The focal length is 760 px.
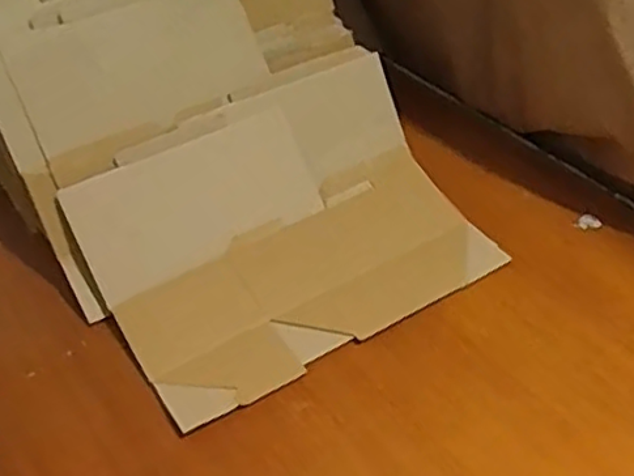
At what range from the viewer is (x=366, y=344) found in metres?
0.772

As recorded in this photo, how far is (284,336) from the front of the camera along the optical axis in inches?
30.81

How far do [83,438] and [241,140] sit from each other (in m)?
0.362

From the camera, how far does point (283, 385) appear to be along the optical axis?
0.741 meters

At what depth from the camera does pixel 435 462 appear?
67.4 centimetres

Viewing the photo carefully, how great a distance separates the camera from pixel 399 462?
676 mm

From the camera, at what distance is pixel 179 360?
75.9 centimetres

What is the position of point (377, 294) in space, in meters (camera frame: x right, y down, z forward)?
(0.064, 0.060, 0.807)

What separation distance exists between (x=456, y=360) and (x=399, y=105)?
1.150ft

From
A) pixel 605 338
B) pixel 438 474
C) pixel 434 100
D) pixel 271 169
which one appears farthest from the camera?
pixel 434 100

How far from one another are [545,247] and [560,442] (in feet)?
0.823

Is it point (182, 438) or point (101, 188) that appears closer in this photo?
point (182, 438)

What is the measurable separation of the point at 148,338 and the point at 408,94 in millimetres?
444

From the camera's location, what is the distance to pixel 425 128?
3.139ft

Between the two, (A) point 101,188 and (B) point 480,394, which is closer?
(B) point 480,394

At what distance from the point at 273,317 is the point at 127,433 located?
18.5 cm

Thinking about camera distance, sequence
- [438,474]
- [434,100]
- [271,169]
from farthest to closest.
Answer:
[434,100] → [271,169] → [438,474]

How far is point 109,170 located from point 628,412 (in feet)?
1.865

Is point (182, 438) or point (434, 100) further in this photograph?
point (434, 100)

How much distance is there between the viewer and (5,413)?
75.2cm

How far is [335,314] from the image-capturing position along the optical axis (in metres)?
0.797

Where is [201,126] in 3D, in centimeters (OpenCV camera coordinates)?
(-12.9, -12.5, 85.7)

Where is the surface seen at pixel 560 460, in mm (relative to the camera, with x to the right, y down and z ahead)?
(214, 196, 665)
